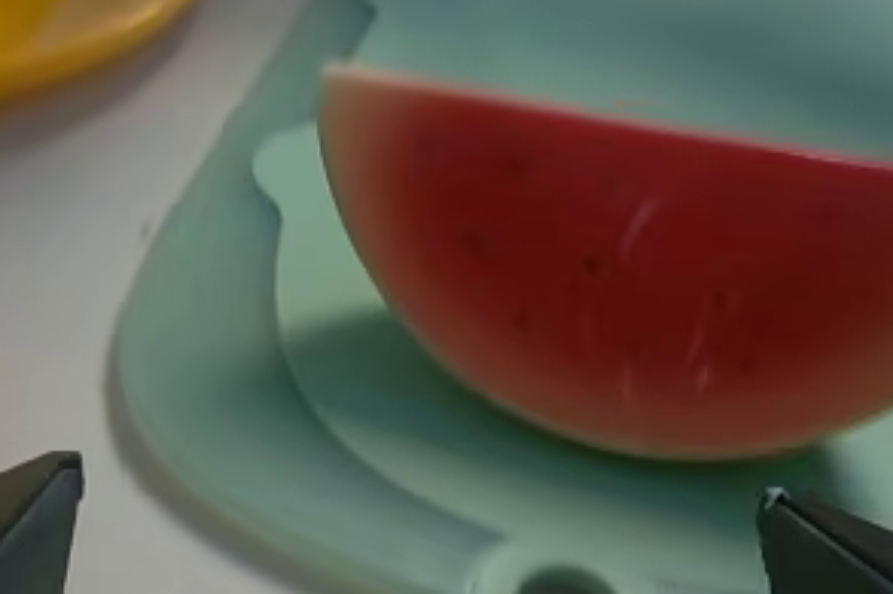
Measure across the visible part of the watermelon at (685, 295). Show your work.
Real size ≈ 5.7 cm
Edges: (659, 455), (712, 136)
Apparent size = √((712 − 659)² + (455 − 136)²) = 323 px
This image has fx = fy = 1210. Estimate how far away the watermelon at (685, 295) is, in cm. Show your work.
Depth = focal length × real size / apparent size = 1210 × 5.7 / 323 = 21.4 cm
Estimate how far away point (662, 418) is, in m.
0.215
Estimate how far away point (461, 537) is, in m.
0.216
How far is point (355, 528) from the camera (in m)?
0.218
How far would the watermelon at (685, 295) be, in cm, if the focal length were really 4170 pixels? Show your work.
Depth = focal length × real size / apparent size = 4170 × 5.7 / 323 = 73.6 cm
